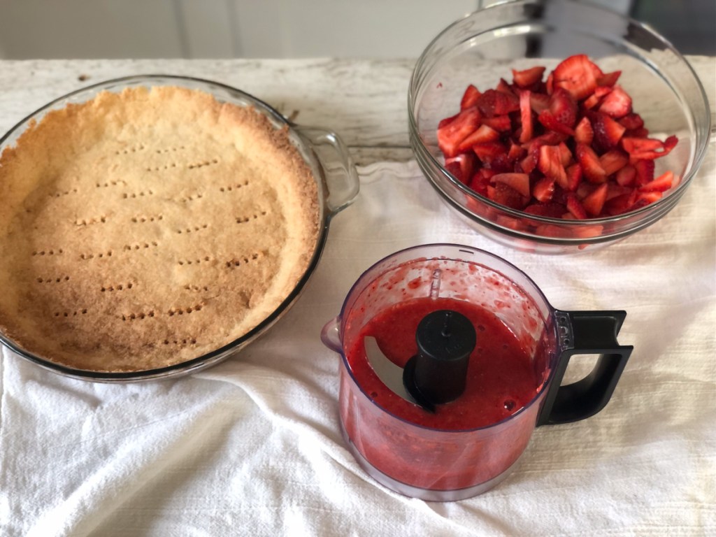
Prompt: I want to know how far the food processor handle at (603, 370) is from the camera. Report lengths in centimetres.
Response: 70.1 centimeters

